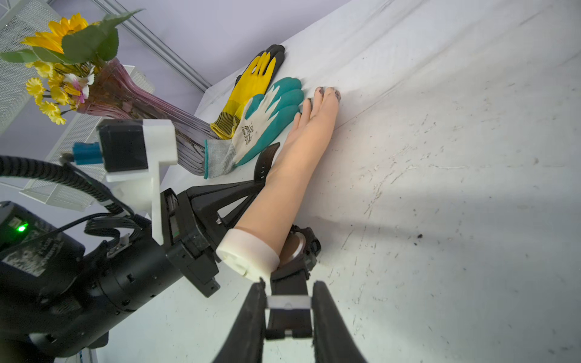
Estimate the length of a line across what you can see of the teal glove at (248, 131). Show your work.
True size ≈ 22.2 cm
Edge pixels: (204, 173), (301, 83)
Apparent size = √((301 - 204)² + (173 - 83)²) = 132 px
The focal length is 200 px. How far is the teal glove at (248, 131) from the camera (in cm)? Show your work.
Distance = focal length × true size / apparent size = 200 × 22.2 / 132 = 33.6 cm
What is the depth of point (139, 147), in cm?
14.5
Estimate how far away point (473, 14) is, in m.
0.206
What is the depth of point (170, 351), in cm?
28.6
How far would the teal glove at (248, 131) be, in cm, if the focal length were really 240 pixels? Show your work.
Distance = focal length × true size / apparent size = 240 × 22.2 / 132 = 40.4 cm
